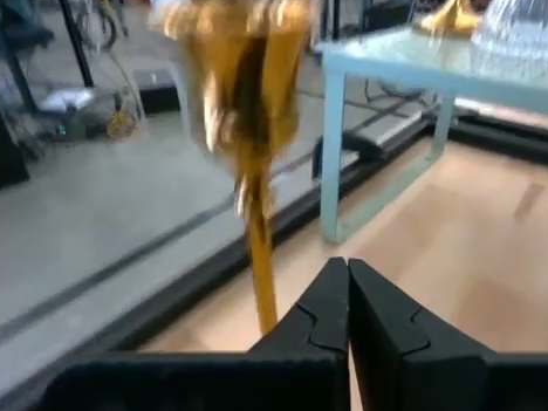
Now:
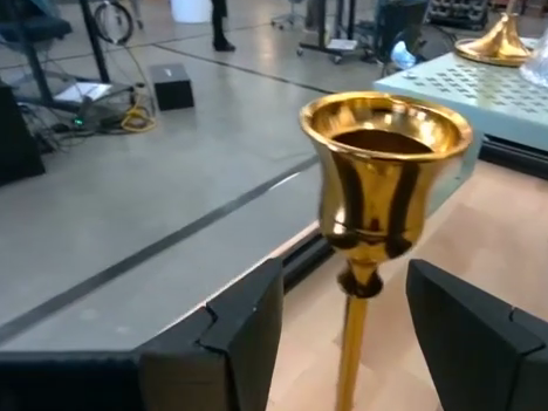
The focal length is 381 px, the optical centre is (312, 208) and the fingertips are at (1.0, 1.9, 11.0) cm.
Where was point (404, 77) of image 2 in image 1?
[360, 48]
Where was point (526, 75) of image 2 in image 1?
[476, 40]
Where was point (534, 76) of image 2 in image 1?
[483, 39]
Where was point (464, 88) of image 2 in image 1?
[421, 58]
